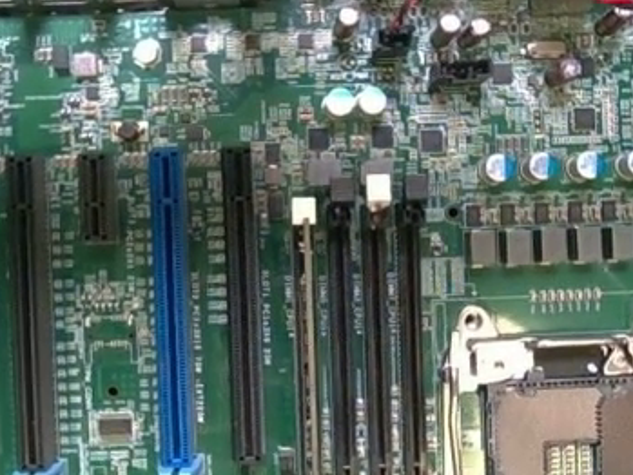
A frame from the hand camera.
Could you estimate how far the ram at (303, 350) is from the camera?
21.1 cm.

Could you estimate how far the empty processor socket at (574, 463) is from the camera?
21.7 cm.

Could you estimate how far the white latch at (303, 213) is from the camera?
19.3 cm.

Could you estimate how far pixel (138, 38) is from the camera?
21.1 cm.

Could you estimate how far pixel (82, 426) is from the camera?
20.8 cm.

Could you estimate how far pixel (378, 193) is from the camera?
19.5 cm.

